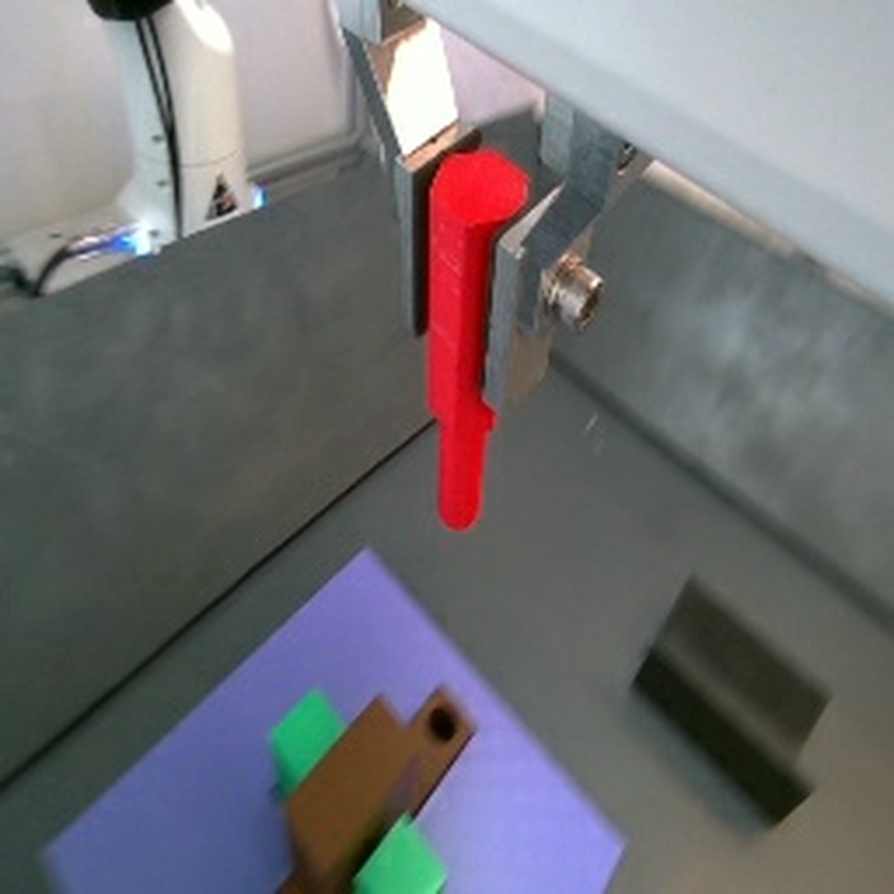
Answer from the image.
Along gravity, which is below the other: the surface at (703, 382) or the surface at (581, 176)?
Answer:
The surface at (703, 382)
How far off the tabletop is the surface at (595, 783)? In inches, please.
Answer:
Approx. 0.0 inches
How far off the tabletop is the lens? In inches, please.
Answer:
Approx. 15.3 inches
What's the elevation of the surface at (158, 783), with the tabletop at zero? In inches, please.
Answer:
Approx. 2.1 inches
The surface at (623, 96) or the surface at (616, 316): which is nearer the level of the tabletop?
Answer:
The surface at (616, 316)
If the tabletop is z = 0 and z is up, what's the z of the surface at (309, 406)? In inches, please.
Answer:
Approx. 2.3 inches
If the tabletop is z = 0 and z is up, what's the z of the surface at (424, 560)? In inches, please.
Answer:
Approx. 0.0 inches
